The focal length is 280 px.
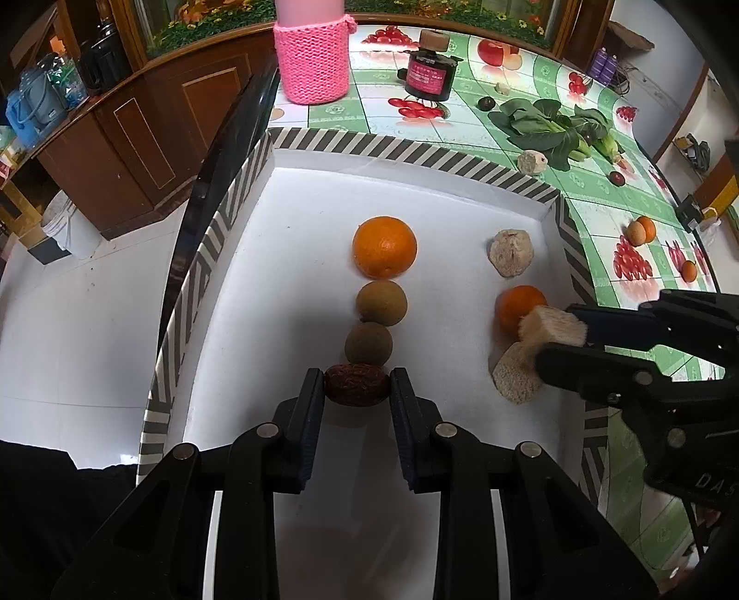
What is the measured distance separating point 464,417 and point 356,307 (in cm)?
8.4

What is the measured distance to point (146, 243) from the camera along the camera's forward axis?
1.08 metres

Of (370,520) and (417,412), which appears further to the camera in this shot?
(370,520)

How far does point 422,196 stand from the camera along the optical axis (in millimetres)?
191

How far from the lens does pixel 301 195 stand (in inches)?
7.24

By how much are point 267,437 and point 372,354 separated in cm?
6.6

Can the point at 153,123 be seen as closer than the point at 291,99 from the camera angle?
No

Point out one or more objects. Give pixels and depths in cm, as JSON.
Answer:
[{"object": "dark red wrinkled date", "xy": [356, 384], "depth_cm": 11.2}, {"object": "white tray", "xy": [296, 259], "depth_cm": 16.3}, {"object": "pink knitted jar", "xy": [315, 65], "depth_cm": 20.9}, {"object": "dark jar", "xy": [428, 76], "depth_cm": 24.1}]

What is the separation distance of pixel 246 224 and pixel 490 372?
17.3 cm

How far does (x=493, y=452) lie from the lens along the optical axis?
7.0 cm

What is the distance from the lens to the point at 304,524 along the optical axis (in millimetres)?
107

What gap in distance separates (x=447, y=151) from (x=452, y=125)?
0.418ft

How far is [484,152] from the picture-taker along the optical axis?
230mm

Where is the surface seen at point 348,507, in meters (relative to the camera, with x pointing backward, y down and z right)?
(-0.112, 0.099, -0.003)

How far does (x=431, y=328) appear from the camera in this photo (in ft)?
0.50

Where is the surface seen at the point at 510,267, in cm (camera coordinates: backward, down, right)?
(-15.8, -2.3, 9.7)

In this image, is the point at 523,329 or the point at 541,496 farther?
the point at 523,329

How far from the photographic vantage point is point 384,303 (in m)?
0.14
